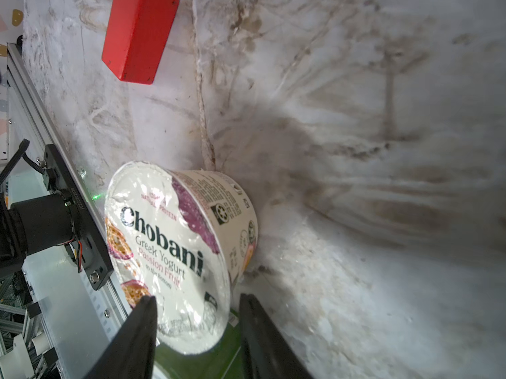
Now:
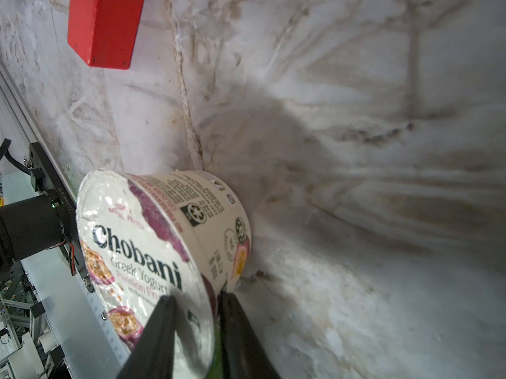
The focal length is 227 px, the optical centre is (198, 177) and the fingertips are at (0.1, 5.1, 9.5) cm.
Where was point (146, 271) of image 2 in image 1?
[166, 254]
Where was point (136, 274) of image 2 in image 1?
[156, 255]
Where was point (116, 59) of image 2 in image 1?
[142, 76]
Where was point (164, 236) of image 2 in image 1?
[196, 229]
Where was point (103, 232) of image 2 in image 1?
[131, 213]
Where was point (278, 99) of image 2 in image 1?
[283, 118]
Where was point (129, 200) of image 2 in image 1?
[166, 192]
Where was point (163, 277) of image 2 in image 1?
[183, 262]
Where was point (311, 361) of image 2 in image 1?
[305, 347]
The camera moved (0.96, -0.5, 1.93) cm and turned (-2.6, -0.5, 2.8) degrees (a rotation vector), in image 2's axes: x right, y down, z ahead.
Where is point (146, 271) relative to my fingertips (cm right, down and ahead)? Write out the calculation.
Match in image 1: (166, 254)
Lens distortion: small
Corrected for the turn = (166, 254) rotated by (2.6, 0.5, -2.8) degrees = (172, 244)
Parallax in y = 244 - 271 = -27 px
Pixels from centre = 244 - 177 = 67 px
Depth = (focal length * move down - pixels from centre * move ahead) / parallax = (227 * (-0.5) - 67 * 1.93) / (-27) = (-113.5 - 129.31) / (-27) = -242.81 / (-27) = 9.0 cm
Right of the camera: about -2.1 cm
Down from the camera: about 3.5 cm
Offset = (right, down, depth) - fingertips = (-2.1, 3.5, 9.0) - (0.1, 5.1, 9.5) = (-2.2, -1.6, -0.5) cm
Is that point where the fingertips would close? maybe
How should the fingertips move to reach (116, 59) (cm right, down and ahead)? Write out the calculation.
Match in image 1: (142, 76)
Lens distortion: small
Corrected for the turn = (142, 76) rotated by (2.6, 0.5, -2.8) degrees = (138, 67)
Parallax in x = 138 - 116 = 22 px
Pixels from centre = 138 - 198 = -60 px
Depth = (focal length * move right - pixels from centre * move ahead) / parallax = (227 * 0.96 - (-60) * 1.93) / 22 = (217.92 - (-115.8)) / 22 = 333.72 / 22 = 15.2 cm
Right of the camera: about -5.5 cm
Down from the camera: about -7.4 cm
Offset = (right, down, depth) - fingertips = (-5.5, -7.4, 15.2) - (0.1, 5.1, 9.5) = (-5.6, -12.5, 5.7) cm
Is that point where the fingertips would close? no
